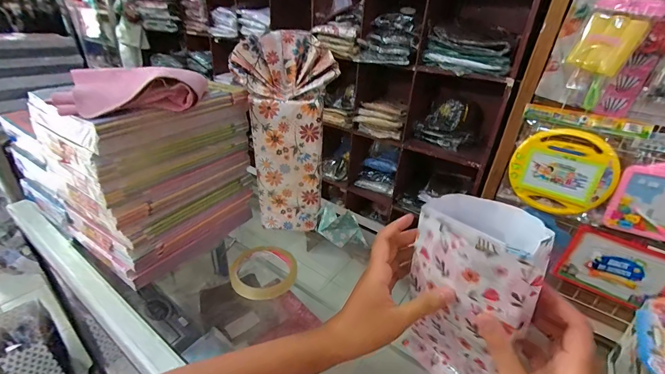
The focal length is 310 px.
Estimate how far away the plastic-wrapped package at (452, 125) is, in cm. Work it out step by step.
Edges: (414, 125), (480, 125)
Physical size: about 28.3 cm
Size in the image = 480 - 414 = 66 px
Distance from the camera = focal length * physical size / size in the image = 310 * 28.3 / 66 = 132.9 cm
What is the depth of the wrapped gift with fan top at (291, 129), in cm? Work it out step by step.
Edges: (273, 30), (315, 227)
Physical size: about 31.1 cm
Size in the image = sqrt((315 - 273)^2 + (227 - 30)^2) = 201 px
Distance from the camera = focal length * physical size / size in the image = 310 * 31.1 / 201 = 48.0 cm
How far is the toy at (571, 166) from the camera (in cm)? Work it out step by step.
Edges: (507, 171), (621, 171)
Physical size: about 37.4 cm
Size in the image = 621 - 507 = 114 px
Distance from the camera = focal length * physical size / size in the image = 310 * 37.4 / 114 = 101.7 cm
